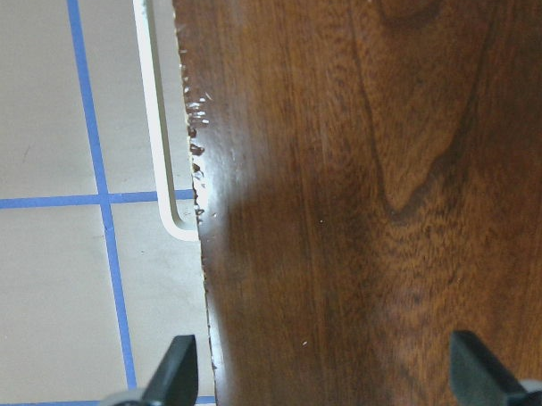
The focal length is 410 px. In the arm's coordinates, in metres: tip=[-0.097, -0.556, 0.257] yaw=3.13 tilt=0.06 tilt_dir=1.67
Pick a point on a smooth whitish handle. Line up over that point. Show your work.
Smooth whitish handle: at (181, 229)
Spot straight below the gripper: (312, 289)
Gap right in the picture ≈ -0.078 m
Gap up in the picture ≈ 0.020 m
Picture right, in the arm's axes = (cos(yaw), sin(yaw)) = (cos(3.13), sin(3.13)) = (-1.000, 0.012)
Picture up, in the arm's axes = (-sin(yaw), cos(yaw)) = (-0.012, -1.000)
Move = gap right × picture right + gap up × picture up = -0.078 × (-1.000, 0.012) + 0.020 × (-0.012, -1.000) = (0.078, -0.021) m
Target = tip + move = (-0.097, -0.556) + (0.078, -0.021) = (-0.019, -0.577) m
Length of the move = √(0.078² + (-0.021)²) = 0.081 m
Lined up before the move (within 0.02 m)? 0.081 ≥ 0.02, so no
